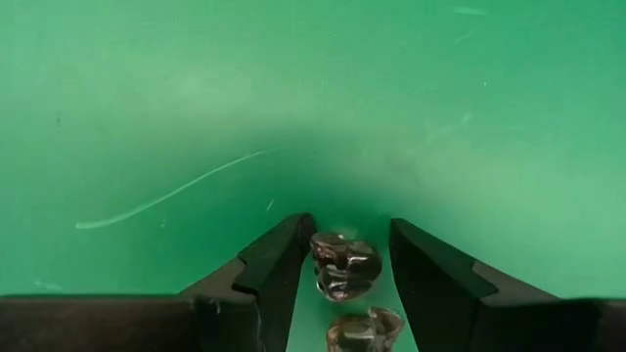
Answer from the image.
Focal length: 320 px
Need depth of the shiny dark trinket located at [343, 265] from the camera. Roughly is fine. Write numbers in words. nine centimetres
Distance from the spot at [122, 186] to the shiny dark trinket located at [343, 265]? Roughly is fine. Write numbers in words. seven centimetres
How far is the spot at [106, 302] to the spot at [495, 131]? Roughly is fine. Write numbers in words. eleven centimetres
which is nearer, the spot at [451, 272] or the spot at [495, 131] the spot at [451, 272]
What depth would a depth sensor at the camera report for the spot at [50, 70]? Roughly is fine. Write numbers in words. nine centimetres
Camera-to-spot at [441, 309] range? Roughly is fine. Write numbers in words. seven centimetres
Nearer to camera: the spot at [106, 302], or the spot at [362, 284]? the spot at [106, 302]
Distance of the spot at [122, 186] from the lens? Roughly is fine. Write numbers in words. ten centimetres
